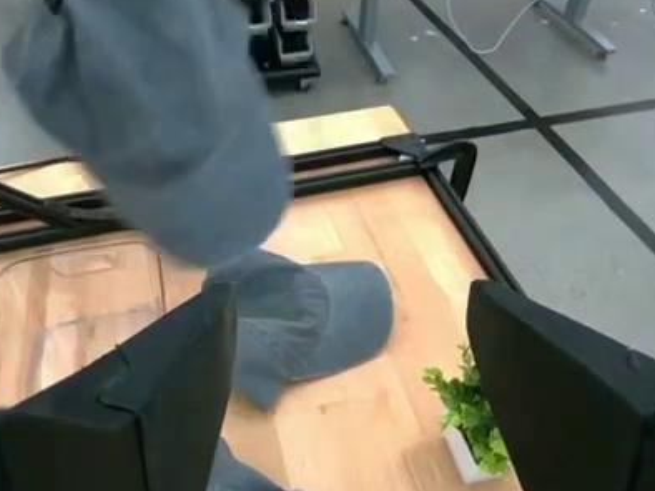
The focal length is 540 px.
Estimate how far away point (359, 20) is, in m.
2.836
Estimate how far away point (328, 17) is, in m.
3.208
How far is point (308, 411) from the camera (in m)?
0.559
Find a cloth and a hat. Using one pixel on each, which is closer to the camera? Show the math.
Cloth: pixel (248, 481), depth ≈ 46.9 cm
Hat: pixel (133, 75), depth ≈ 32.3 cm
Depths: 32.3 < 46.9
Closer: hat
